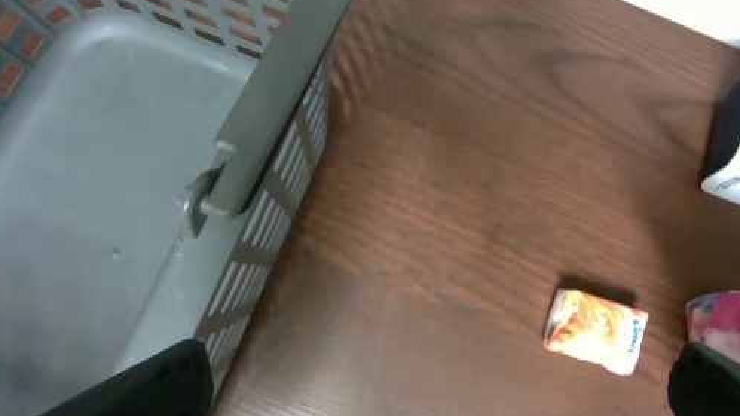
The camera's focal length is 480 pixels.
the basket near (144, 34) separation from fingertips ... 42.2 centimeters.
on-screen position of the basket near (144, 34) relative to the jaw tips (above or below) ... Above.
